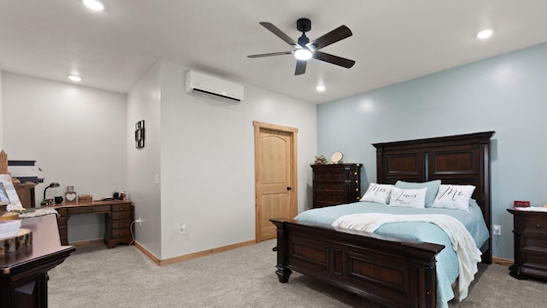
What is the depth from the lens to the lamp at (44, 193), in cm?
431.6
